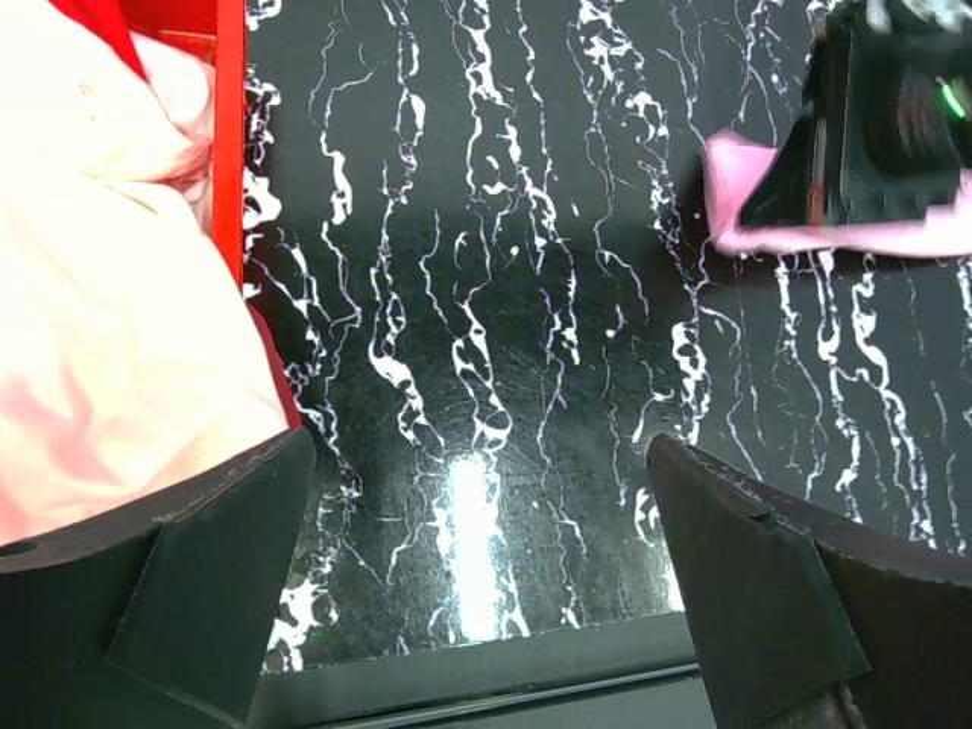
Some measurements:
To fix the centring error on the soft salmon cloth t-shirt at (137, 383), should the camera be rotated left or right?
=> left
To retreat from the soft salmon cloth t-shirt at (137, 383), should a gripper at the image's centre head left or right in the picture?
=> right
